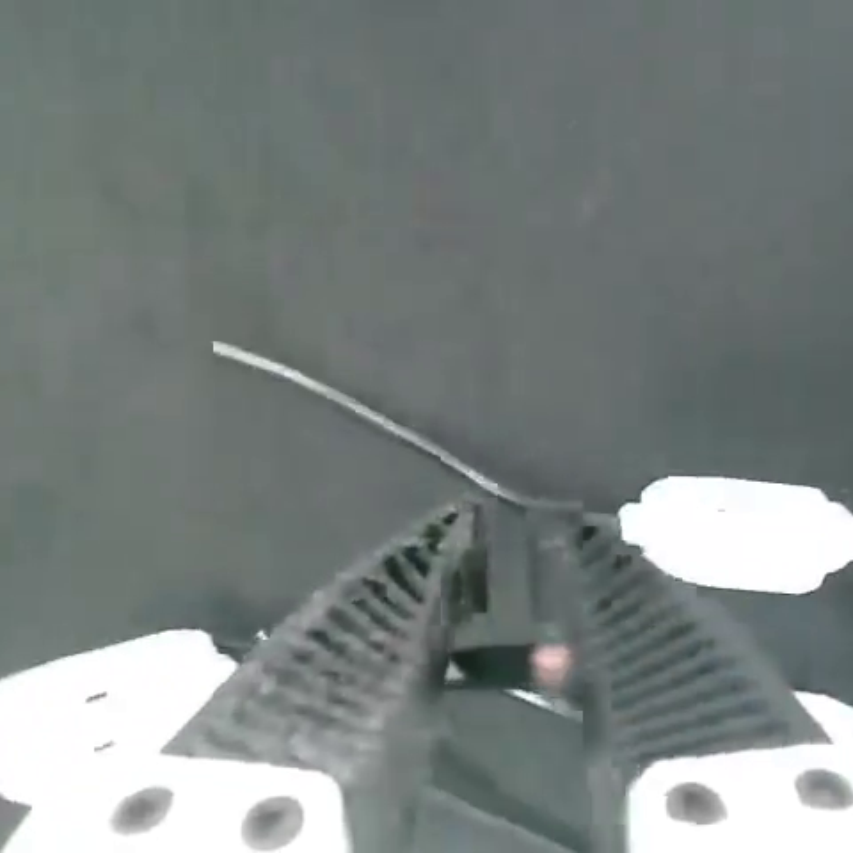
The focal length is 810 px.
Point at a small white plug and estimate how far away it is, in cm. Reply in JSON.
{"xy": [715, 532], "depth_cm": 22.5}
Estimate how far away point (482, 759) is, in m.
0.229
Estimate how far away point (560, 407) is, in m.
0.246
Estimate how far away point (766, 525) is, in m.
0.224
